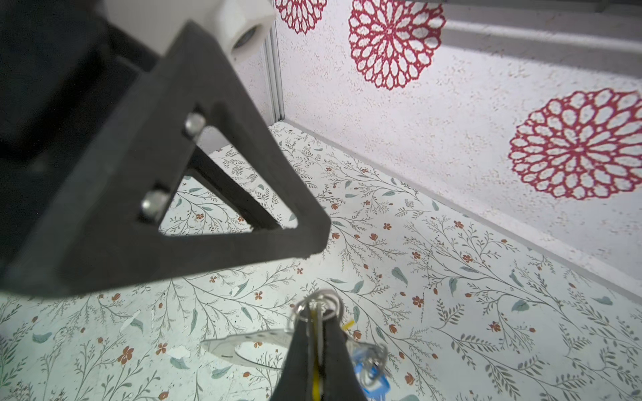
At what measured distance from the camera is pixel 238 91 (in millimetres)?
67

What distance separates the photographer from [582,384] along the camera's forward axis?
28.2 cm

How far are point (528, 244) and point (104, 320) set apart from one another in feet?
2.41

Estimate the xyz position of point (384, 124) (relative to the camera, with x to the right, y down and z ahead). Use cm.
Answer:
(16.5, -16.5, 56.5)

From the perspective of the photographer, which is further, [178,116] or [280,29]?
[280,29]

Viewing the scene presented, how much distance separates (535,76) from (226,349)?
0.60m

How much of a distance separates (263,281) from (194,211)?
0.23 metres

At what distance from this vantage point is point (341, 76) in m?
0.58

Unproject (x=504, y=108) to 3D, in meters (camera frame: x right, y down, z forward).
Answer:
(0.323, -0.141, 0.391)

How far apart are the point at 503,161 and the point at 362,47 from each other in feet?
1.21

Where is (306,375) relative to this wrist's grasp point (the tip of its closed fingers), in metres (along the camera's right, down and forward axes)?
(-0.002, -0.004, -0.033)

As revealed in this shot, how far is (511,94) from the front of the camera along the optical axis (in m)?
0.38

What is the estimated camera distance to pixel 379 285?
1.223ft

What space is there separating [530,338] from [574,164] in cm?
26.8

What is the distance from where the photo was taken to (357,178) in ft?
1.84

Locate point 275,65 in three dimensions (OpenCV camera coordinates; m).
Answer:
(-0.140, -0.384, 0.713)

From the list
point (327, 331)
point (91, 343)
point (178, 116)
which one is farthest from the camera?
point (91, 343)

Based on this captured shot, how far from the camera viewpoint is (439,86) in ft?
1.45

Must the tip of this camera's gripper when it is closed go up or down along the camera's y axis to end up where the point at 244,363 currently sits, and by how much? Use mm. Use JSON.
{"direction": "down", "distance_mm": 161}

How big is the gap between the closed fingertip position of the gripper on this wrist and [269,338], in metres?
0.27

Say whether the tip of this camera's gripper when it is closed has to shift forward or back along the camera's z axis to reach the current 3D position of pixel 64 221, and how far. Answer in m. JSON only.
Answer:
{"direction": "back", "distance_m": 0.055}

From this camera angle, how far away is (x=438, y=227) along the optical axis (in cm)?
45.5

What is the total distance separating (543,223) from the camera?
0.43m

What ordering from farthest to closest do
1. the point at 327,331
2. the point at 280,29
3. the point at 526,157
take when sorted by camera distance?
the point at 280,29, the point at 526,157, the point at 327,331

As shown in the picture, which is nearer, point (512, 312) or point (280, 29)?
point (512, 312)

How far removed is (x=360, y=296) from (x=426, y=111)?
0.38 meters

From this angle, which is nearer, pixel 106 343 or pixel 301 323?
pixel 301 323
